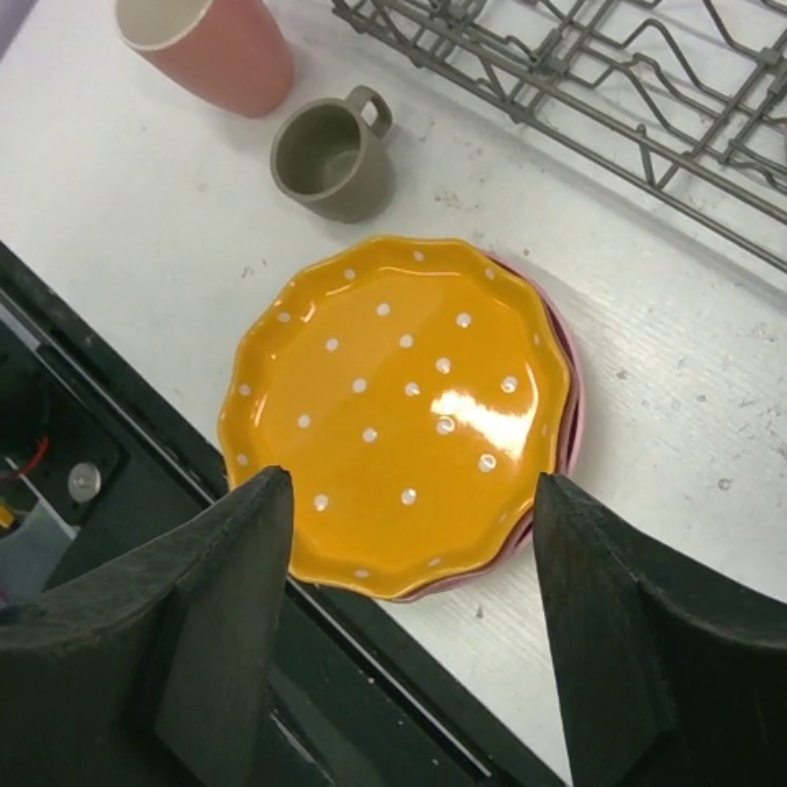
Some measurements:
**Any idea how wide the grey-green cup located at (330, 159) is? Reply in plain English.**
The grey-green cup located at (330, 159): about 7.3 centimeters.

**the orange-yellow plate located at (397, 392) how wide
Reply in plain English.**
The orange-yellow plate located at (397, 392): about 19.1 centimeters.

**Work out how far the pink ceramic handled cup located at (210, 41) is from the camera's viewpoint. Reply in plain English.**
Its depth is about 43.2 centimeters.

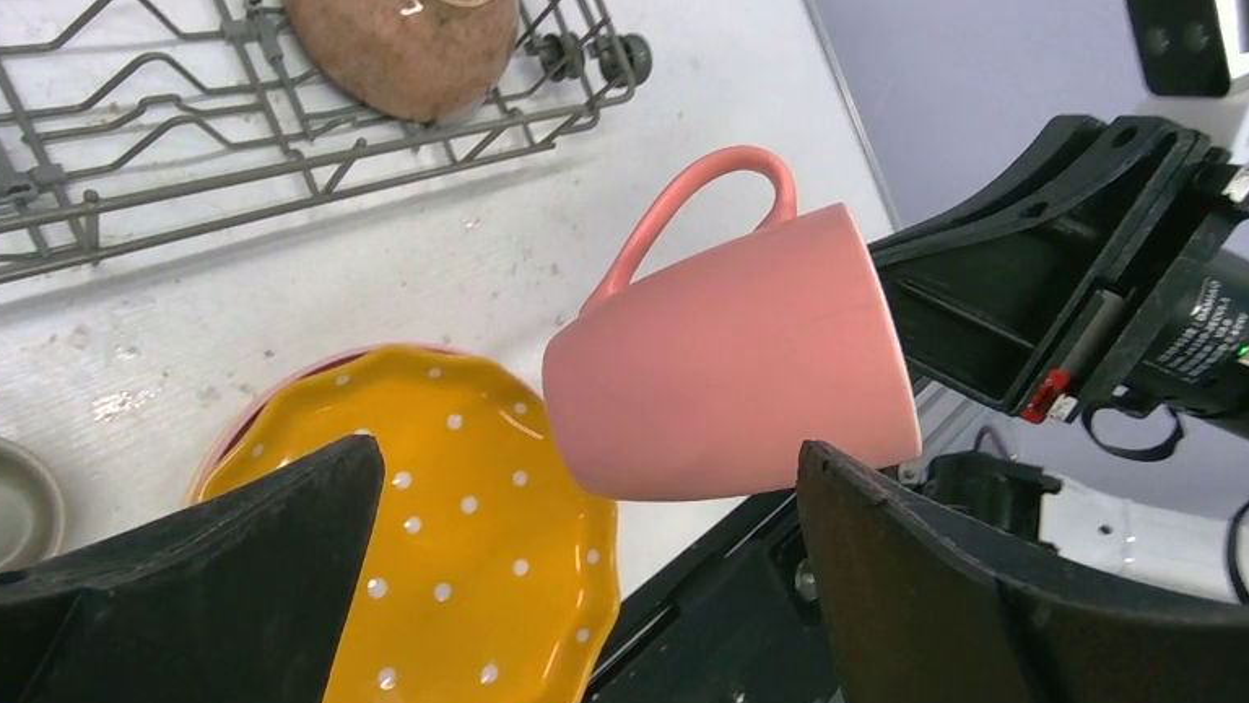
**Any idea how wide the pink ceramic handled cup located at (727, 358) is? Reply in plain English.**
The pink ceramic handled cup located at (727, 358): about 10.1 centimeters.

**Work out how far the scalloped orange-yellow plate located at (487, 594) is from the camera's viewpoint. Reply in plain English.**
Its depth is about 33.8 centimeters.

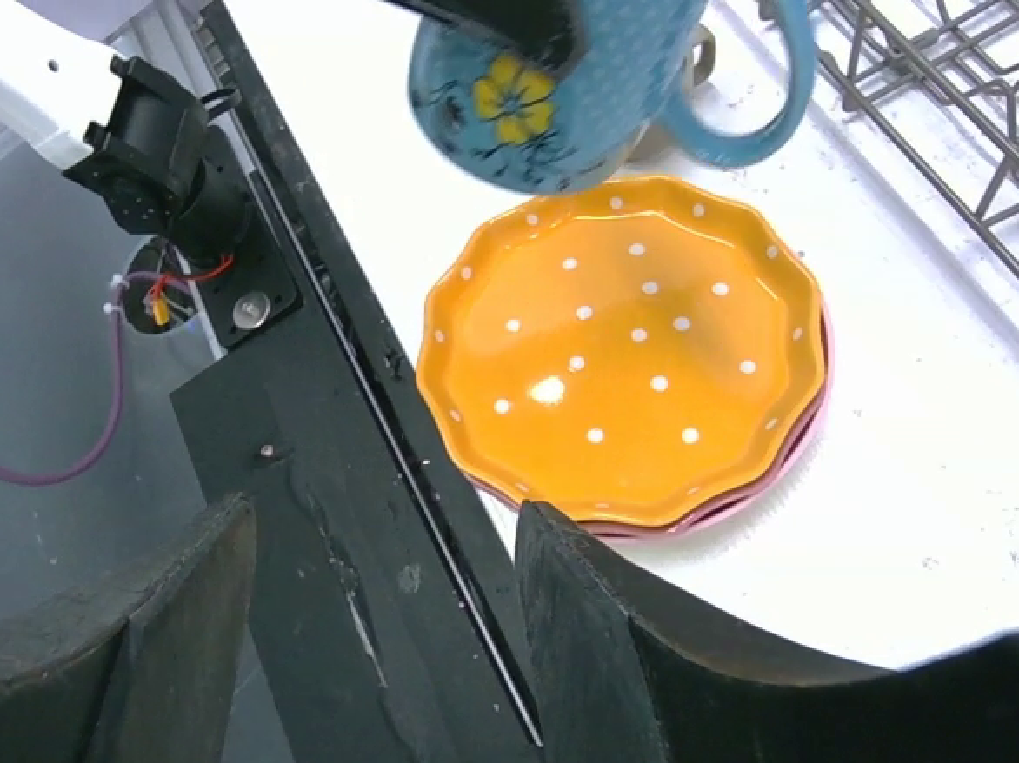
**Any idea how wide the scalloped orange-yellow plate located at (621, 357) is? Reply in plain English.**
The scalloped orange-yellow plate located at (621, 357): about 19.1 centimeters.

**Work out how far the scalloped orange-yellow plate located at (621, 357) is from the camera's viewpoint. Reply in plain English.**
Its depth is about 38.4 centimeters.

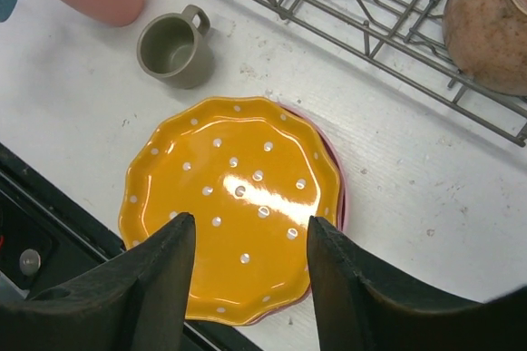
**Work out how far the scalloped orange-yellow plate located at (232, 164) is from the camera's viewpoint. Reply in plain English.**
Its depth is about 35.5 centimeters.

